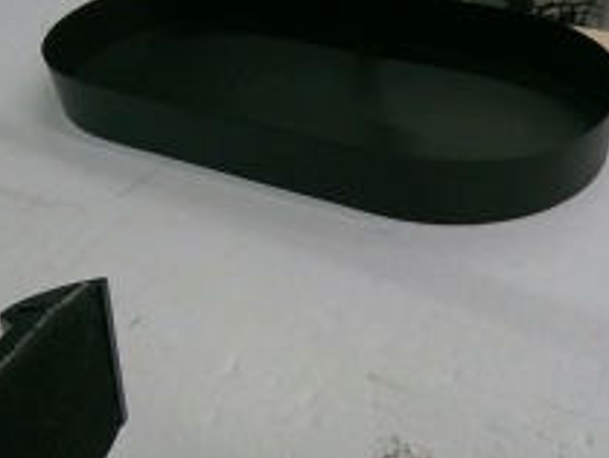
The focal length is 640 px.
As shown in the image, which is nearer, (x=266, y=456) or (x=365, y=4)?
(x=266, y=456)

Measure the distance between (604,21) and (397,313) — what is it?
1.731 meters

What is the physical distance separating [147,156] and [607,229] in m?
0.204

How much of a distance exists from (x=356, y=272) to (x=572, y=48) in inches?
6.91

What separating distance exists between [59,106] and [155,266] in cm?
15.4

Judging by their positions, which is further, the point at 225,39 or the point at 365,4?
the point at 225,39

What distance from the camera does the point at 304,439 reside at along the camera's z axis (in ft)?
0.578

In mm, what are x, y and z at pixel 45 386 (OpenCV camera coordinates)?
(-29, 18, 73)

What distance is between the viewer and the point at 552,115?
302 mm

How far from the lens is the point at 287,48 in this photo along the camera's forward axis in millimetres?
385

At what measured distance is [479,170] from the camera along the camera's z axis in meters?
0.229

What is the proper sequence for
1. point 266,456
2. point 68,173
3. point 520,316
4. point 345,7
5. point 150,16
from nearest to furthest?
point 266,456 < point 520,316 < point 68,173 < point 345,7 < point 150,16

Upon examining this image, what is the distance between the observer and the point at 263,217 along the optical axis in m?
0.260

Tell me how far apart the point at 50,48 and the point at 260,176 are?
0.504ft

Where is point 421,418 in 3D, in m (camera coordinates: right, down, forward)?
(0.034, 0.055, 0.177)

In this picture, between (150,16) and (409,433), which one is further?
(150,16)

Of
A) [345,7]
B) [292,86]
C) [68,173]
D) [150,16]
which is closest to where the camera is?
[68,173]

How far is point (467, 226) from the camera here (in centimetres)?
24.4

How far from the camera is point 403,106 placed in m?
0.320

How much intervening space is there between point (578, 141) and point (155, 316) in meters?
0.167

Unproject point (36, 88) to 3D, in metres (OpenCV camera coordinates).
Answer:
(-0.148, -0.077, 0.371)

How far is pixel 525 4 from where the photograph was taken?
1.722 m

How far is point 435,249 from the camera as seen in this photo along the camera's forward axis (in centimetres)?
23.5
